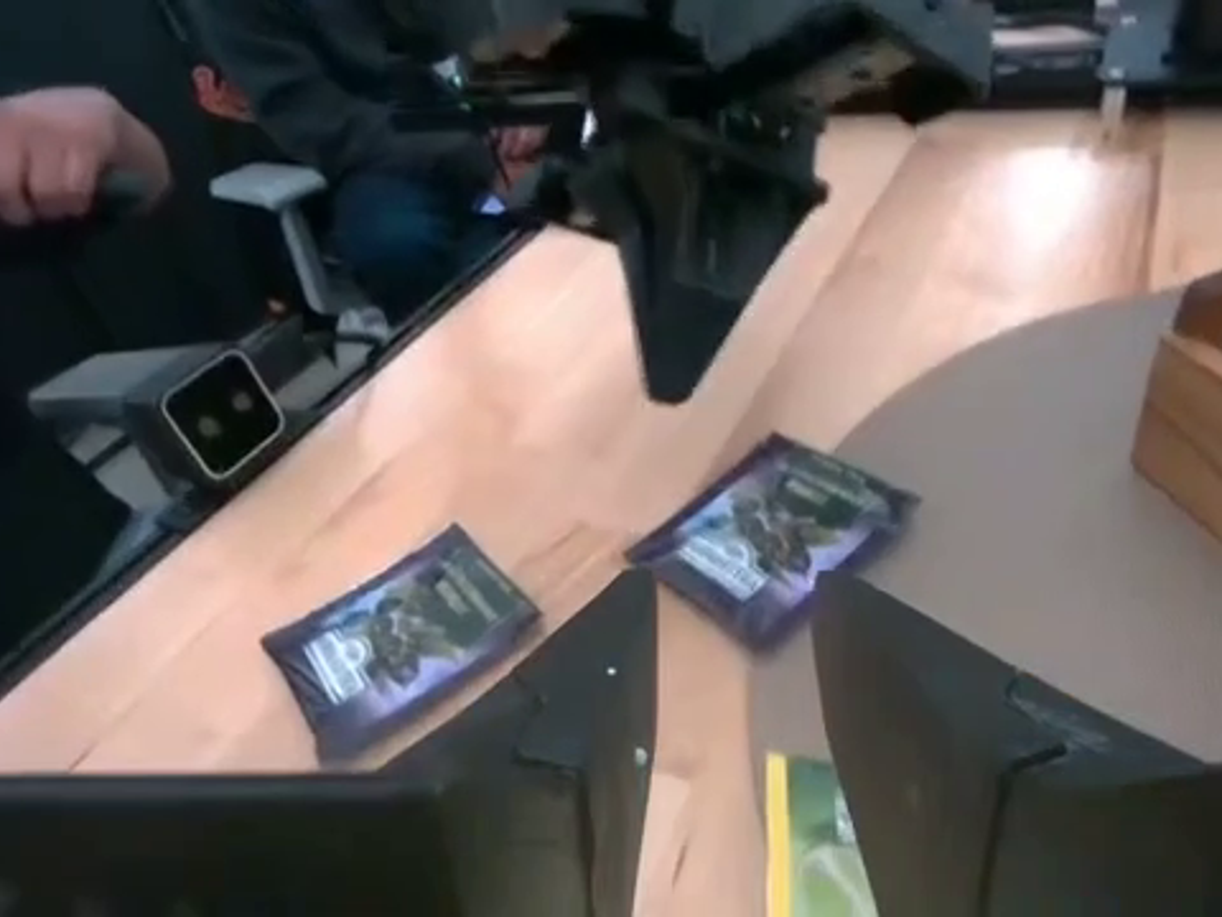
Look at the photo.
<question>teleop here, will the dark tea packet seen at <375, 658> fit between the pads at 100mm open? Answer yes or no.</question>
<answer>Yes.</answer>
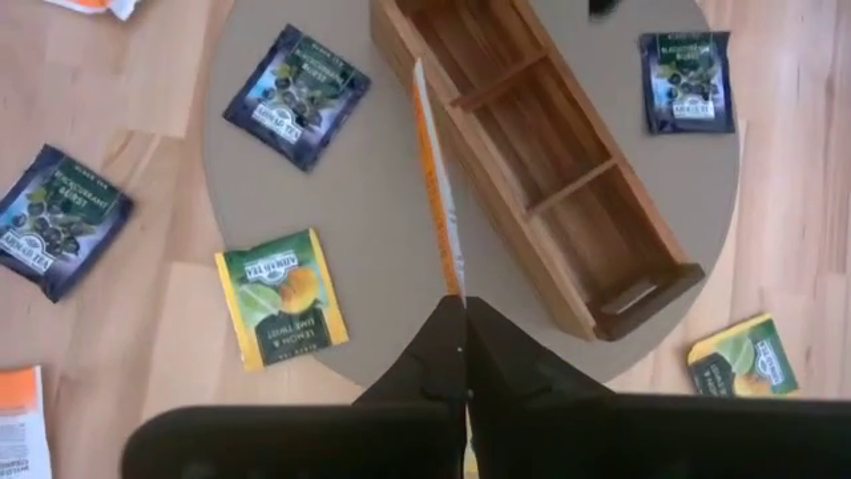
<question>teleop here, will the yellow-green packet seen at <275, 277> fit between the pads at 38mm open? Answer yes or no.</question>
<answer>No.</answer>
